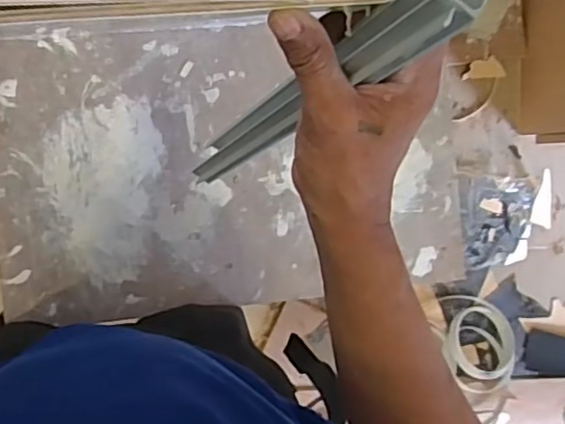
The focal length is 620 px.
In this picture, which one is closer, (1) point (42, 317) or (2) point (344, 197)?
(2) point (344, 197)

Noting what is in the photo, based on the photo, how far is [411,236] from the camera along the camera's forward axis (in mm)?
831

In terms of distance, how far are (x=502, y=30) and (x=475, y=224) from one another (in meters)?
0.446

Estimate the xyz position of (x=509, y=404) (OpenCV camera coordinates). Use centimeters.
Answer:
(49.5, 42.0, 144.0)

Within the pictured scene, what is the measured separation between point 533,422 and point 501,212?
48.2 cm

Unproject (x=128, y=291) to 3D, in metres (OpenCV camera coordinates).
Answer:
(-0.193, 0.099, 0.763)

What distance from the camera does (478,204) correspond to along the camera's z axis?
1432 millimetres

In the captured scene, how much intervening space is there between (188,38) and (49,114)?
196 mm

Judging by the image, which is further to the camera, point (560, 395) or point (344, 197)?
point (560, 395)

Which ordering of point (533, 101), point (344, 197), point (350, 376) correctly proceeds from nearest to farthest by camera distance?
point (344, 197)
point (350, 376)
point (533, 101)

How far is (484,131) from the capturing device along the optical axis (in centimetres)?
143.8

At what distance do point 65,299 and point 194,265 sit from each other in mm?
165

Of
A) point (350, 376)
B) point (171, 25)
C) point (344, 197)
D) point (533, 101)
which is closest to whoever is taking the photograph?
point (344, 197)

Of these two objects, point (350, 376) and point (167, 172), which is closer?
point (350, 376)

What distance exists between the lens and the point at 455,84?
143.8 cm

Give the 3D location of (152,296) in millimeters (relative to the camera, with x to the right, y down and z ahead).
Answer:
(-164, 105, 770)

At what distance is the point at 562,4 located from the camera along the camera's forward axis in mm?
1296

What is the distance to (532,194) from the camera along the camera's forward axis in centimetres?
144.1

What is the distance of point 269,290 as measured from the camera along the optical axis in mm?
799

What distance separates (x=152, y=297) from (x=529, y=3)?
1.102m

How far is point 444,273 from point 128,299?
412 millimetres

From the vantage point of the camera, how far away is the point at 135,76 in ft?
2.454

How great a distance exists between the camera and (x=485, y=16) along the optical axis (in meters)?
1.448
